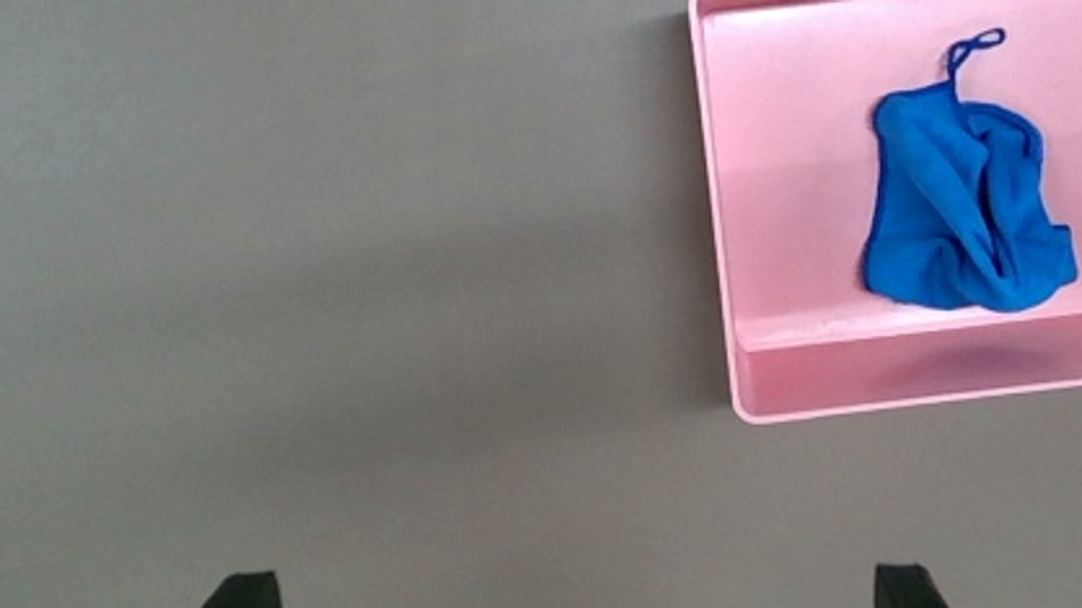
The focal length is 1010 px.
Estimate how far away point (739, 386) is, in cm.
57.5
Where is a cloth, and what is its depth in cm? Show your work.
Location: (964, 236)
Opposite edges: (916, 88), (982, 303)
Apparent size = sqrt((982 - 916)^2 + (303 - 88)^2) = 225 px
Physical size: about 13.4 cm
Distance = focal length * physical size / apparent size = 1010 * 13.4 / 225 = 60.2 cm
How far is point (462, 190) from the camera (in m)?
0.630
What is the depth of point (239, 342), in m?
0.648
